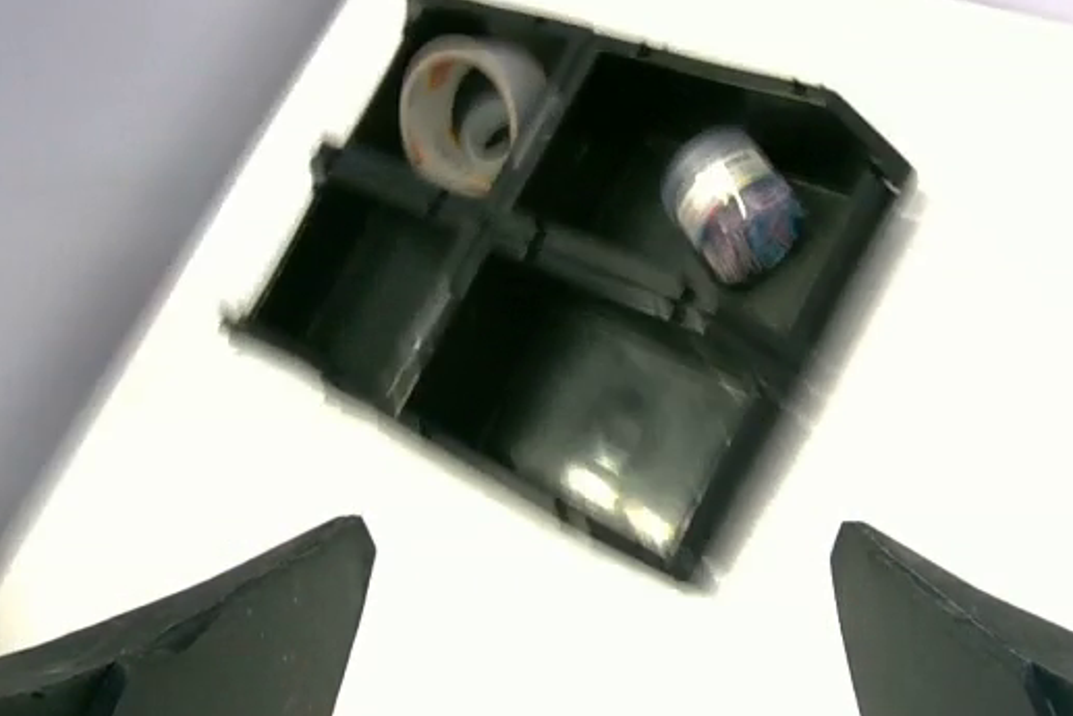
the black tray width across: 23.7 centimetres
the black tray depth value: 49.0 centimetres
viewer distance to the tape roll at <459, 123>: 52.7 centimetres
